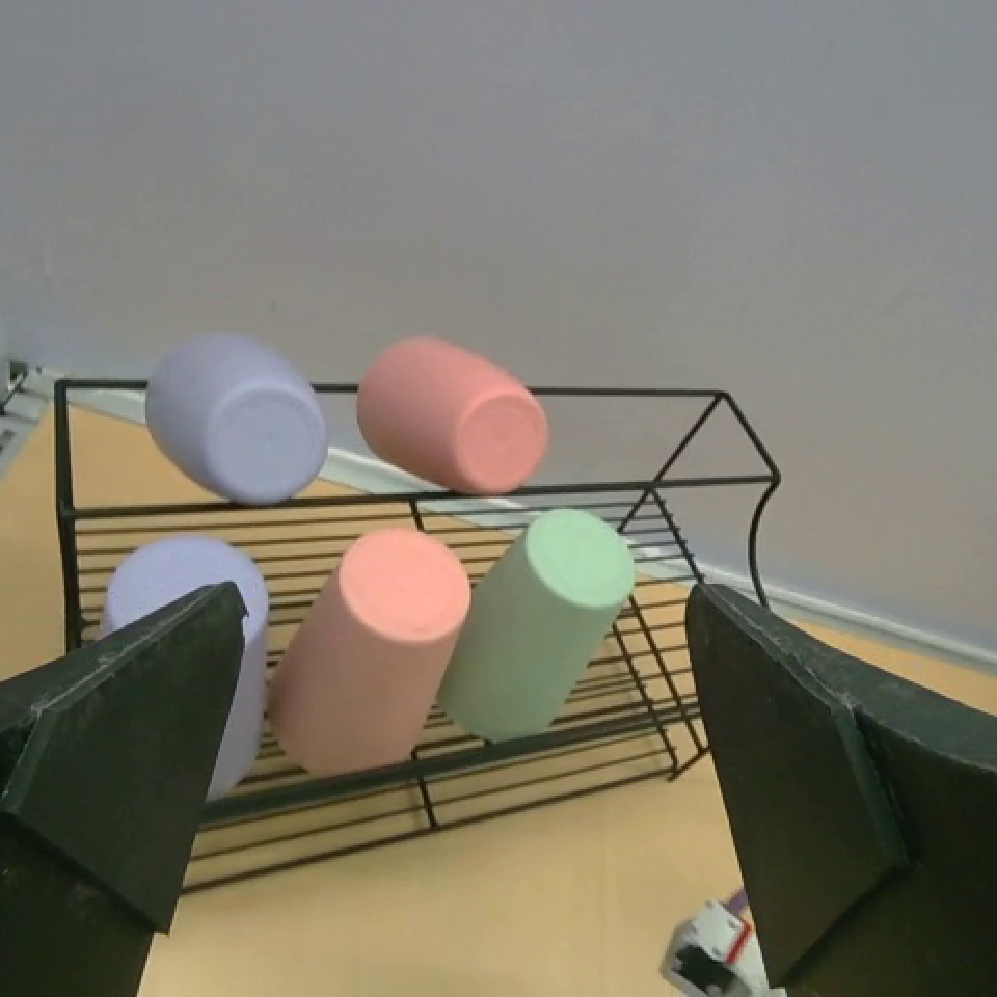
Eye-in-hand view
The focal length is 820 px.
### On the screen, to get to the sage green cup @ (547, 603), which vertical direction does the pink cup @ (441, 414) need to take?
down

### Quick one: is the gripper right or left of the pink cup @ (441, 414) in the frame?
right

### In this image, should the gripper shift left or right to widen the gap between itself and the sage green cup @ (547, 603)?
left

